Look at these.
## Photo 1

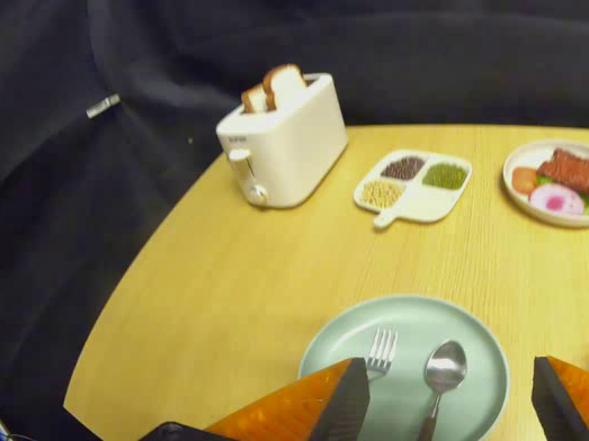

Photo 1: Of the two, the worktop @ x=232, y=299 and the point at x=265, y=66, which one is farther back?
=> The point at x=265, y=66 is the farther one.
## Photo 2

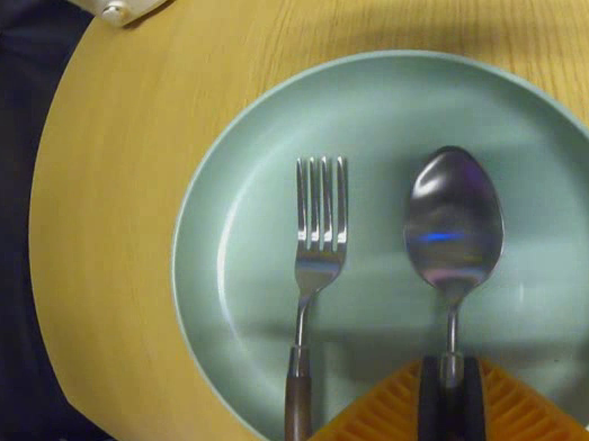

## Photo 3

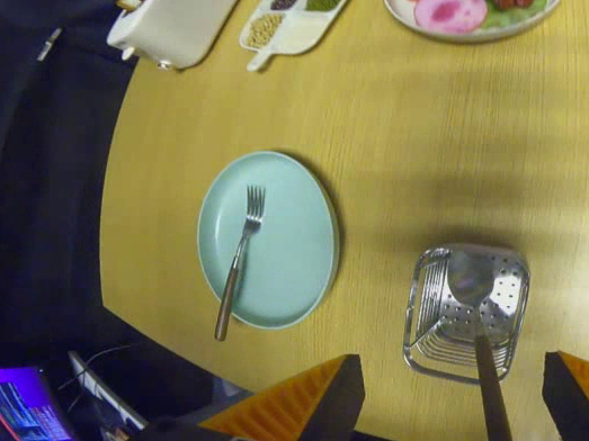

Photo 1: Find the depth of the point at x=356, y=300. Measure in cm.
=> Roughly 40.7cm from the viewpoint.
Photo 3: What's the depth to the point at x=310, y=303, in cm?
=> That's 37.9cm.
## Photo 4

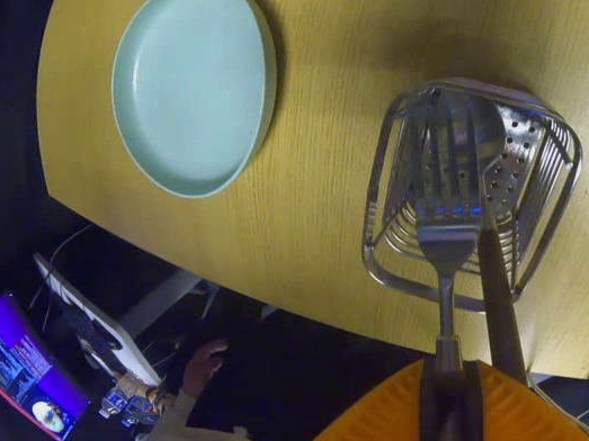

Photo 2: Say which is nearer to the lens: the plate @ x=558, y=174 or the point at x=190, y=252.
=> Closer: the plate @ x=558, y=174
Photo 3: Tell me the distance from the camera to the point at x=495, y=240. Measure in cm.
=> About 27.6cm from the camera.
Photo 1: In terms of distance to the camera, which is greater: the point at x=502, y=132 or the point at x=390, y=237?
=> I'd go with the point at x=502, y=132.
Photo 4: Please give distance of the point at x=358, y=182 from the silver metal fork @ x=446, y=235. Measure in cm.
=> ~12.6cm
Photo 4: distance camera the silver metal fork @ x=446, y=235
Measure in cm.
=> The silver metal fork @ x=446, y=235 sits about 13.9cm away.
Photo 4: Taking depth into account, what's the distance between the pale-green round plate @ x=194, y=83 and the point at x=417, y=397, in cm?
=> I get 30.0cm.
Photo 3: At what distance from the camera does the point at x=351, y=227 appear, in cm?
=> Somewhere near 36.0cm.
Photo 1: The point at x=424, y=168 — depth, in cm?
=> Around 54.7cm.
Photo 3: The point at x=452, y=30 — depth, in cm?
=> Depth: 29.1cm.
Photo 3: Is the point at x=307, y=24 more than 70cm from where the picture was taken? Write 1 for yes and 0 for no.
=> 0
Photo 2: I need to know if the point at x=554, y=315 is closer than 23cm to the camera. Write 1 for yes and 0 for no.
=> 1
